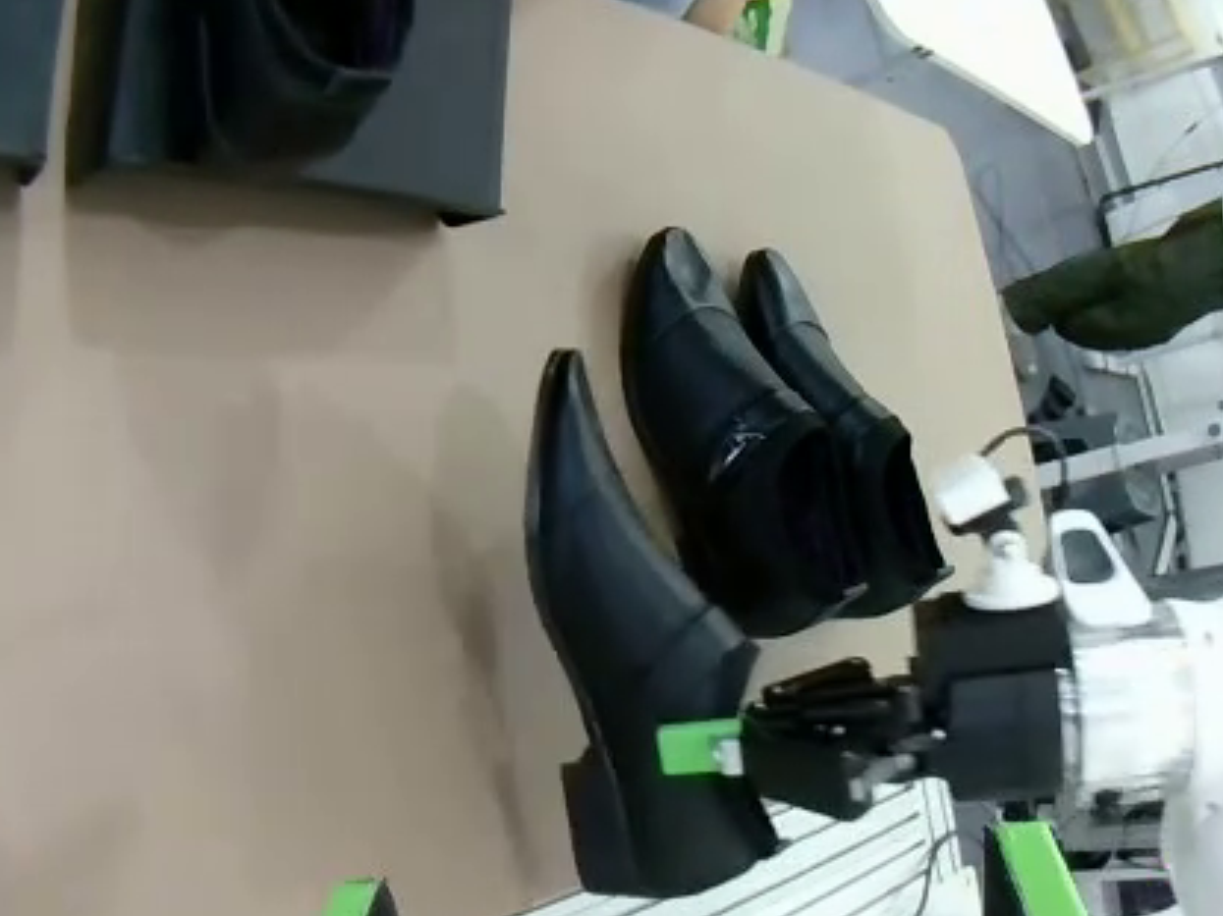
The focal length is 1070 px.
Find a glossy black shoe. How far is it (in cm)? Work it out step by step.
Pixel: (888, 505)
Edge pixels: (785, 261), (902, 604)
Apparent size = sqrt((902 - 785)**2 + (604 - 261)**2) = 362 px
Real size ~ 25.9 cm
Depth = focal length * real size / apparent size = 1070 * 25.9 / 362 = 76.6 cm
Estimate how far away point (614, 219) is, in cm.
68.1
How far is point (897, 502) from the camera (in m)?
0.71
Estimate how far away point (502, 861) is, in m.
0.55
